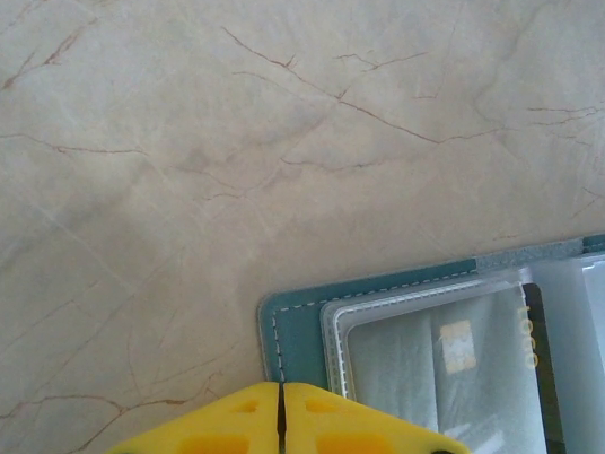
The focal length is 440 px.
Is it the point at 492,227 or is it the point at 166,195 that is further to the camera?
the point at 492,227

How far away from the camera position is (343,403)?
0.078 metres

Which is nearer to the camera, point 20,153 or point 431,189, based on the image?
point 20,153

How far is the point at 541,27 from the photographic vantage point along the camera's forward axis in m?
0.139

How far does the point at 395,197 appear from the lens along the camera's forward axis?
11.1cm

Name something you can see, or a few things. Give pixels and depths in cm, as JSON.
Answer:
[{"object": "holder", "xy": [291, 329], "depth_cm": 9.6}]

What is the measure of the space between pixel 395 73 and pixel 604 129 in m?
0.081

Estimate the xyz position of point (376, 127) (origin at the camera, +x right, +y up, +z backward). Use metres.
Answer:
(0.018, 0.024, -0.111)

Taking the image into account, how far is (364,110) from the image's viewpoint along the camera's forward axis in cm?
11.0

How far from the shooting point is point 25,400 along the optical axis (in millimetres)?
74

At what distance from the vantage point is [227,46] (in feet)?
0.315

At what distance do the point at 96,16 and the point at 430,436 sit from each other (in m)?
0.096

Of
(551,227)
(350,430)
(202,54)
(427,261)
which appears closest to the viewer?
(350,430)

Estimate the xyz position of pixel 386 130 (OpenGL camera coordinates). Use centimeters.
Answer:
(2.1, 2.4, -11.2)

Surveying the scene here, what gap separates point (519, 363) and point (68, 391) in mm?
109

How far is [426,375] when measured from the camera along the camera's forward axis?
0.348ft

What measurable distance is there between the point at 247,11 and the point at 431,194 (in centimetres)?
6.3

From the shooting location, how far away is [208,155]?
0.303 feet
